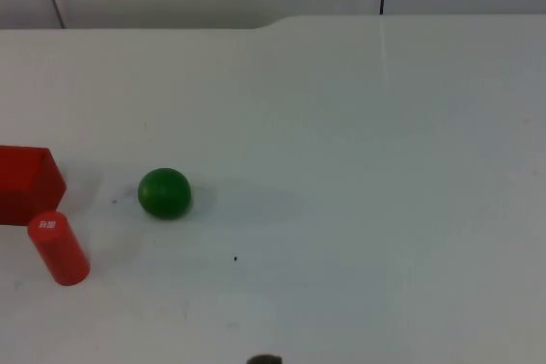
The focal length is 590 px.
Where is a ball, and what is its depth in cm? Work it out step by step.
Pixel: (164, 193)
Edge pixels: (137, 194), (191, 194)
Size in the image = 191 - 137 = 54 px
Physical size ≈ 4.5 cm
Distance from the camera = focal length · physical size / size in the image = 590 · 4.5 / 54 = 49.2 cm
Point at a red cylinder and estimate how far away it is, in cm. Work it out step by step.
Pixel: (58, 248)
Edge pixels: (40, 213), (76, 283)
Size in the image = √((76 - 40)² + (283 - 213)²) = 79 px
Physical size ≈ 6.5 cm
Distance from the camera = focal length · physical size / size in the image = 590 · 6.5 / 79 = 48.5 cm
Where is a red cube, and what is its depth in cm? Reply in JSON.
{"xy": [24, 183], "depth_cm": 48.1}
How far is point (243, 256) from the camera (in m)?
0.496
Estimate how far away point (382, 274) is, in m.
0.483
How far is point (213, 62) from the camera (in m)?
0.680
